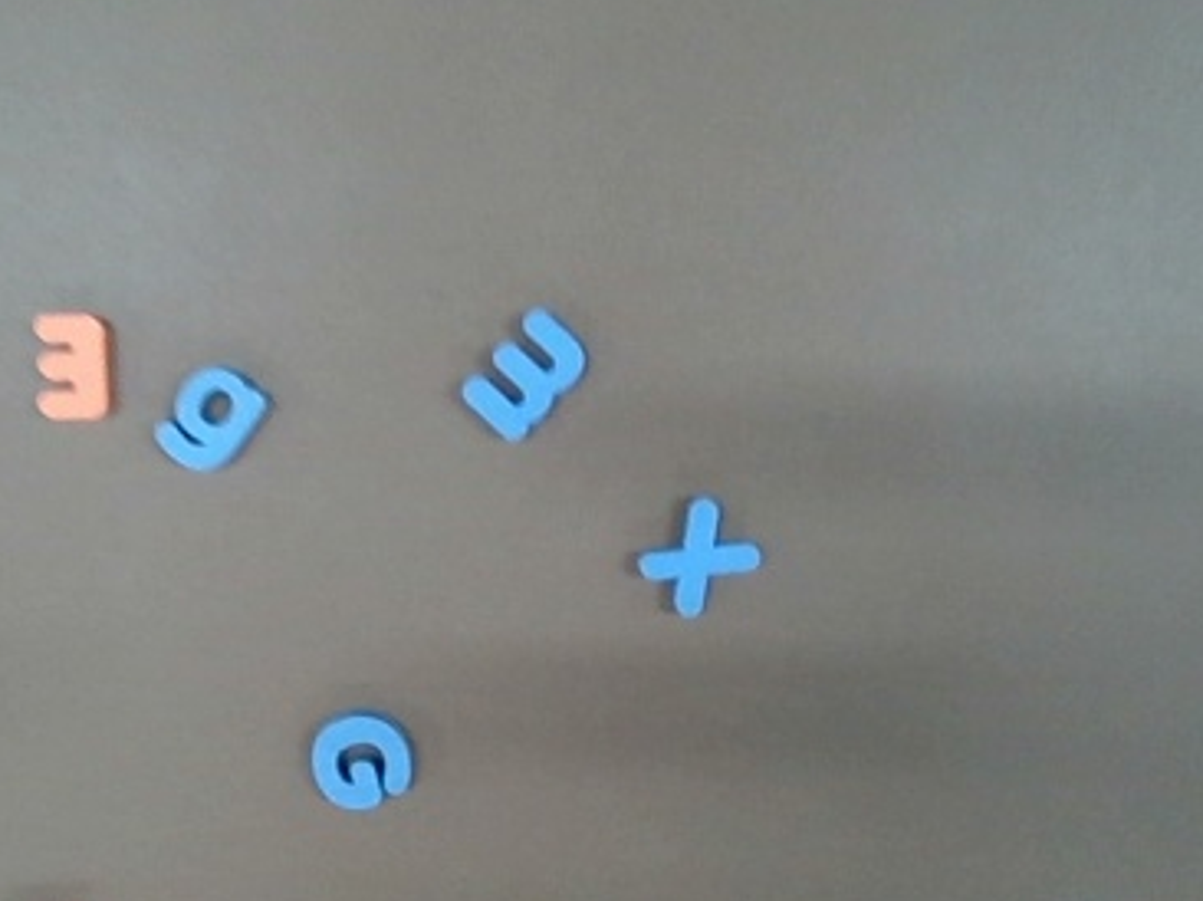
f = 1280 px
Hauling the blue plus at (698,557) over to the small blue letter at (202,435), which side of the blue plus is the trailing side, right or left? right
If a vertical crop line were drawn between the small blue letter at (202,435) and the blue plus, which side, right or left, should you keep to retain the small blue letter at (202,435)? left
Going from the bottom of the image toward the top, which do you get to later: the blue plus or the orange letter at (80,363)? the orange letter
